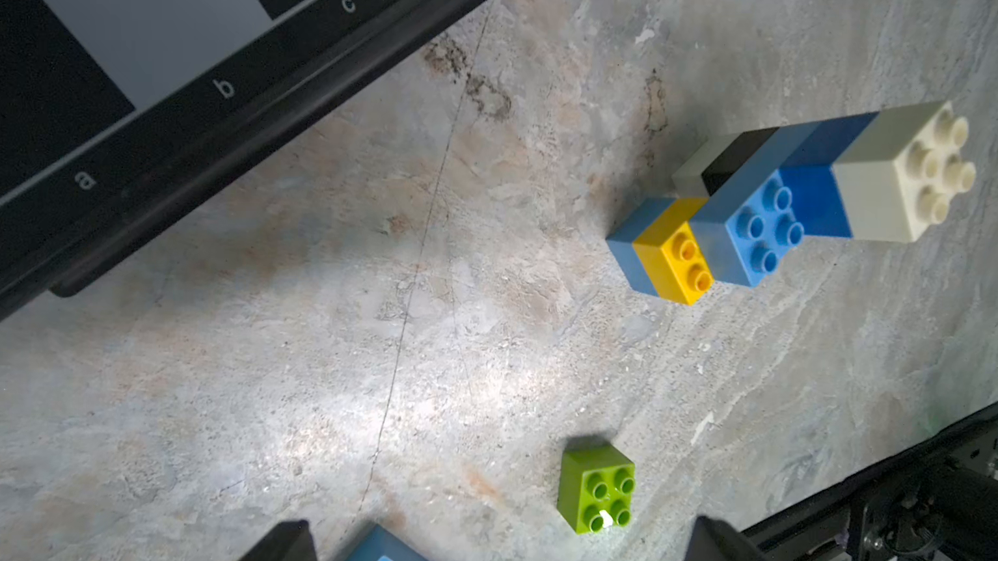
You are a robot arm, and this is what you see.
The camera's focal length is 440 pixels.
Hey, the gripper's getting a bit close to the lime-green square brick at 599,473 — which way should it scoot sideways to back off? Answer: Left.
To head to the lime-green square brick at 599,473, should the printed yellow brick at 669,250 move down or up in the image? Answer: Down.
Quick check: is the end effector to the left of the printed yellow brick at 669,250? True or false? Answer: True.
